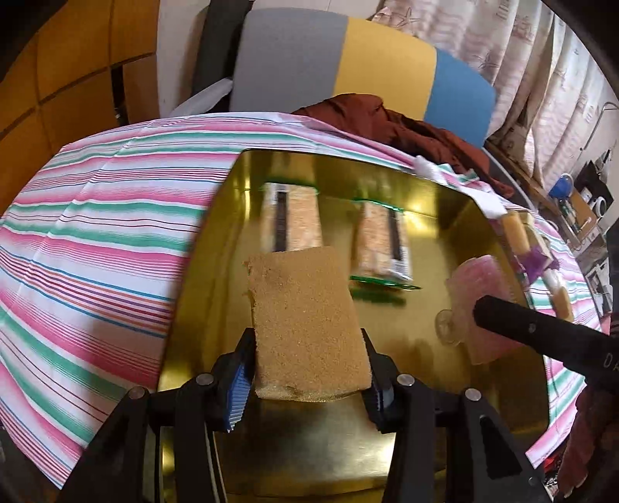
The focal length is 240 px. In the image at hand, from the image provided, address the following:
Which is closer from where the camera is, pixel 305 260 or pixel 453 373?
pixel 305 260

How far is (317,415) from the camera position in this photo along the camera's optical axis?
0.434ft

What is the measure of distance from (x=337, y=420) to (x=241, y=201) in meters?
0.206

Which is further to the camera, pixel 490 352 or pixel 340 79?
pixel 340 79

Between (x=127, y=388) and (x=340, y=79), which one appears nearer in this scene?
(x=127, y=388)

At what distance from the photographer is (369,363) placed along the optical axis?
3.47 inches

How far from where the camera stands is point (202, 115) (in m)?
0.354

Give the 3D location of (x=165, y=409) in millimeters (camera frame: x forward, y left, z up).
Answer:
(60, 47, -47)

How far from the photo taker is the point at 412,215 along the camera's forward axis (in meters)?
0.263

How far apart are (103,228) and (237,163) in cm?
16.6

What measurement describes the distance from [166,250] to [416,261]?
23.9cm

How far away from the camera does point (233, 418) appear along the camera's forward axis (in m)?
0.068

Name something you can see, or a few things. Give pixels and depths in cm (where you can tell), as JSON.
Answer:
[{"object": "brown cloth", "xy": [387, 120]}, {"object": "striped tablecloth", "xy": [97, 240]}, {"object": "tan sponge", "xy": [306, 321], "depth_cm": 9.4}, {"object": "roller", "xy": [476, 278], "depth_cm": 11.8}, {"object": "gold tray", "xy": [445, 201], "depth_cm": 24.3}]

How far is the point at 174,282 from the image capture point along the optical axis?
0.171 metres

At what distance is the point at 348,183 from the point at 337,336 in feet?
0.633

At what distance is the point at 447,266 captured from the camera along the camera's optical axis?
0.229 meters

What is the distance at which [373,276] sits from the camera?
183mm

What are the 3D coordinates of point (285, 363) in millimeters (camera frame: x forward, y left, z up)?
(80, 7, -33)
